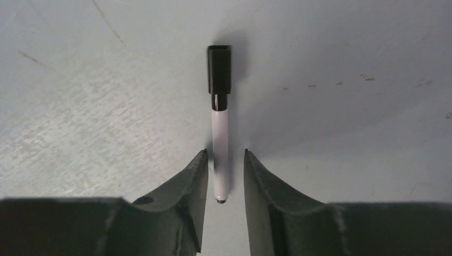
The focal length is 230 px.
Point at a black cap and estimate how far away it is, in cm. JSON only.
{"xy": [218, 52], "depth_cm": 11.2}
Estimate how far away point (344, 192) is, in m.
0.16
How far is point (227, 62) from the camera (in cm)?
11.4
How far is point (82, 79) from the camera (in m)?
0.13
